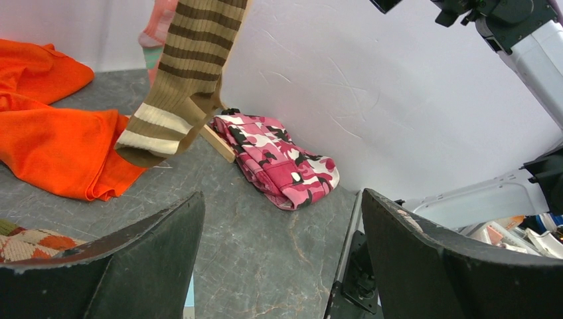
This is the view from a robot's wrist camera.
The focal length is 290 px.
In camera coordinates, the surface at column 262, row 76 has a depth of 83.3 centimeters.
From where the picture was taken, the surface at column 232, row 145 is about 65.8 centimeters away.
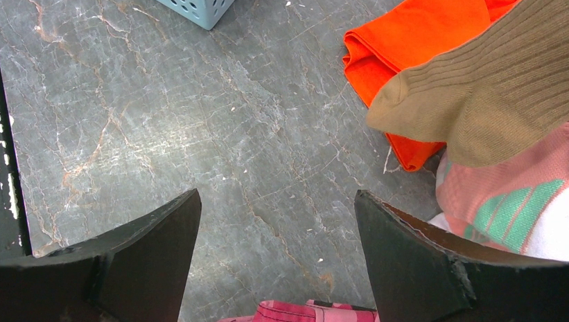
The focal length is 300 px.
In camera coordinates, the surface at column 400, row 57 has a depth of 35.1 centimeters.
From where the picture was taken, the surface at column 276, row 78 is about 35.2 centimeters away.
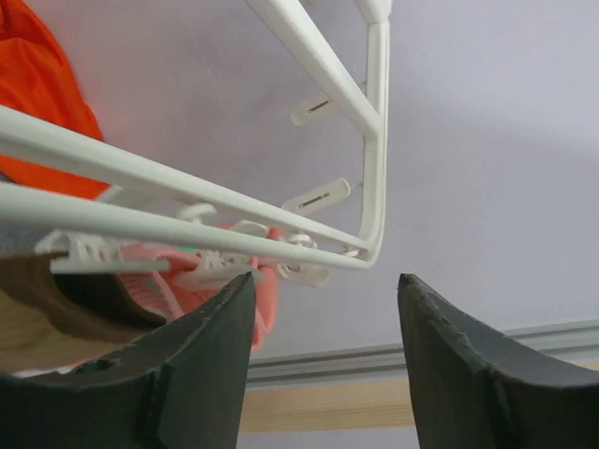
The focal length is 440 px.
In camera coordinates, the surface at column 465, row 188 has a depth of 45.8 centimeters.
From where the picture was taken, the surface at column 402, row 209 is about 49.2 centimeters away.
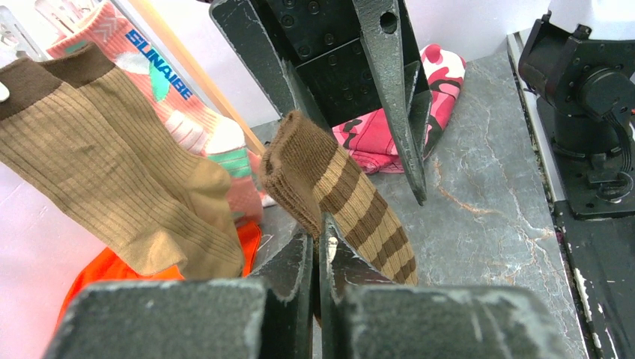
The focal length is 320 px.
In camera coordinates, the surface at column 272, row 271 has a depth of 8.4 centimeters.
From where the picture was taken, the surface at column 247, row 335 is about 3.0 centimeters away.
